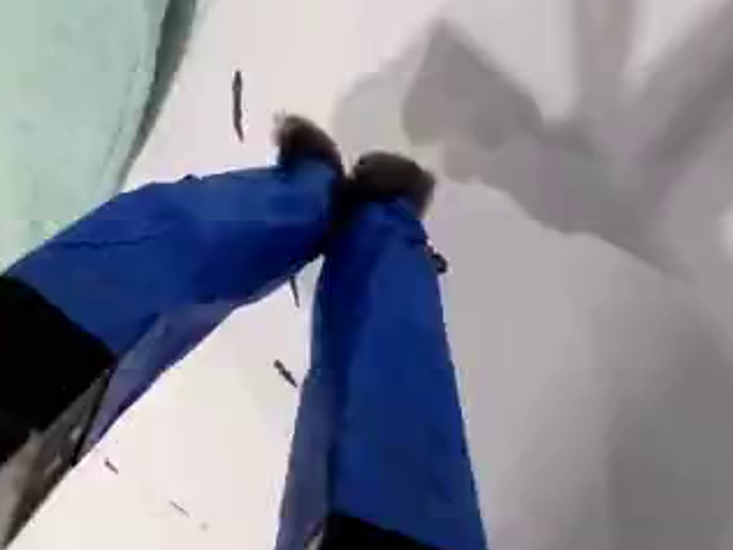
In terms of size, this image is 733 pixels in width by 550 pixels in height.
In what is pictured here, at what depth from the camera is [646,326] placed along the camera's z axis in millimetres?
157

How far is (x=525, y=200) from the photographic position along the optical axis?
16.4cm

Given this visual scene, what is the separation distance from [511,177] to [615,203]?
0.02m

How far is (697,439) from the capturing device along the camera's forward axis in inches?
6.13

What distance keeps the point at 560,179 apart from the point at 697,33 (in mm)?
27

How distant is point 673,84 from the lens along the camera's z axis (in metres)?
0.15

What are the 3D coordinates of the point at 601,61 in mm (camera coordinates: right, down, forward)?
(31, -28, 153)

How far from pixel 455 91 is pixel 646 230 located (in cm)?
3.5

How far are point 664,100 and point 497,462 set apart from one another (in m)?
0.06

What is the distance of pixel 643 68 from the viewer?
15.0cm

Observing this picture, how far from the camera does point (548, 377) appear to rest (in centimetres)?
16.7

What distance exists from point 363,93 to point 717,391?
0.07 m

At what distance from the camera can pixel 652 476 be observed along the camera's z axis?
0.16 metres

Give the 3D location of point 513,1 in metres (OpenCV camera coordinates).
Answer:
(0.020, -0.038, 0.159)

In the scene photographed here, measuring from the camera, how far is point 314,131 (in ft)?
0.61

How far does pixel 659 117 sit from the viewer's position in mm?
150

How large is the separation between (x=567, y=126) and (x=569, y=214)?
1.2 centimetres

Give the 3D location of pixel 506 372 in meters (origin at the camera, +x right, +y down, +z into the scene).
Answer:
(0.021, 0.015, 0.171)
